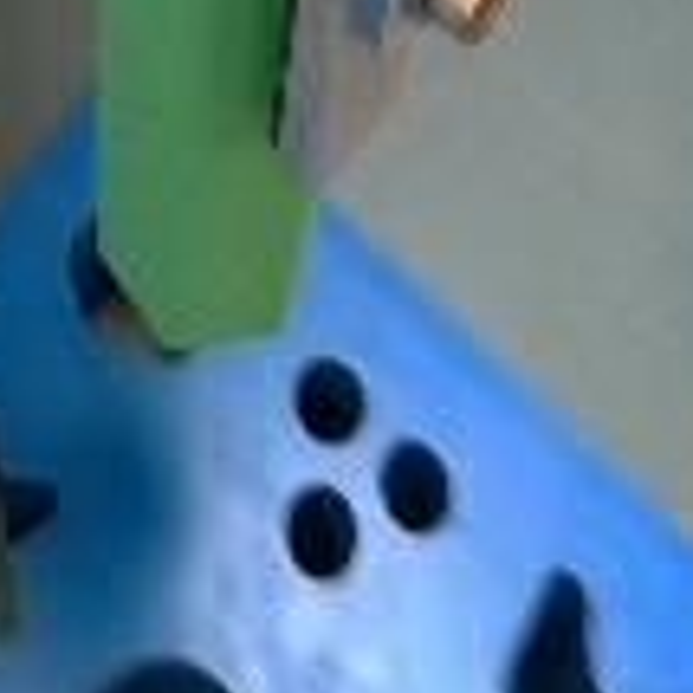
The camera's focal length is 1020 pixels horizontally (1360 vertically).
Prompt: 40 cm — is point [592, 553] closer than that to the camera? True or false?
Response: true

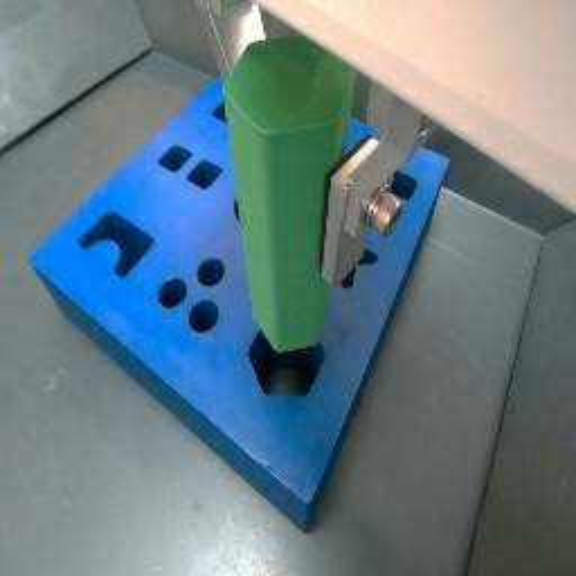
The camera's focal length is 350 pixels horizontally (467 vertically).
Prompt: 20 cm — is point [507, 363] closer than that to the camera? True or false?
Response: false

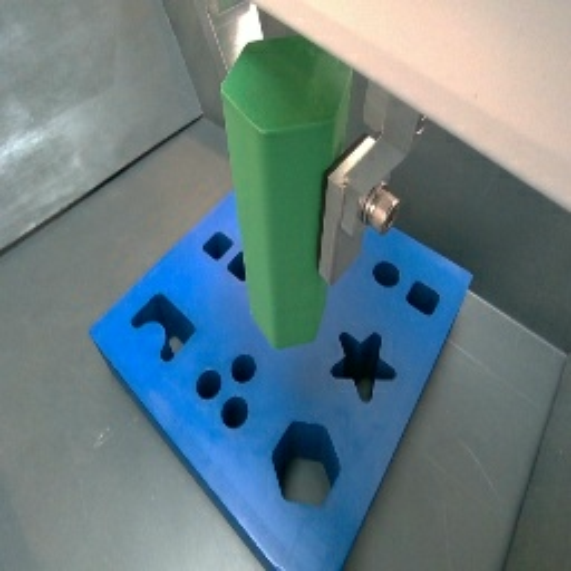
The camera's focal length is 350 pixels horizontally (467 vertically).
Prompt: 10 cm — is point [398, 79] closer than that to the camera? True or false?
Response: true

